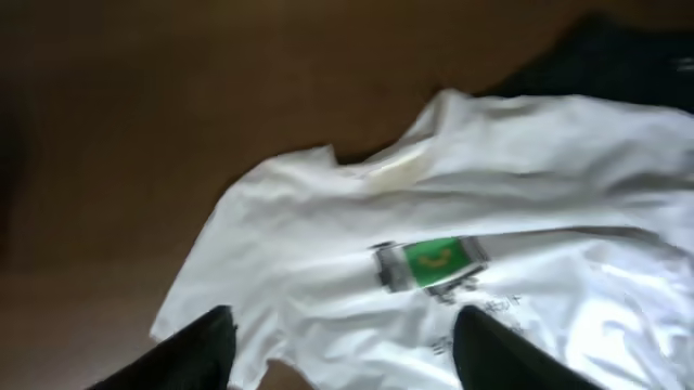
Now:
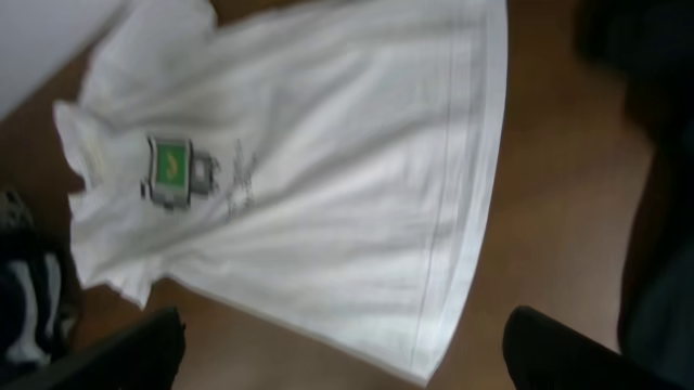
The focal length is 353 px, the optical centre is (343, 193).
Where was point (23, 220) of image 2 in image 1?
out of view
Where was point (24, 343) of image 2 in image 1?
out of view
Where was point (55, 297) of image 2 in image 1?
out of view
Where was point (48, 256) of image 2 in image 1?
out of view
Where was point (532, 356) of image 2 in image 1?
on the gripper
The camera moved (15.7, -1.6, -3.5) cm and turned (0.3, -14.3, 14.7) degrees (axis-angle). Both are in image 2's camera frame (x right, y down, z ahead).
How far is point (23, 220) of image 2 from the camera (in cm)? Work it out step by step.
Same point in image 1: out of view, so can't triangulate
Depth by eye ≈ 64.6 cm
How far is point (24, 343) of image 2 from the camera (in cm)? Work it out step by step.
Same point in image 1: out of view, so can't triangulate
Depth by eye ≈ 57.3 cm
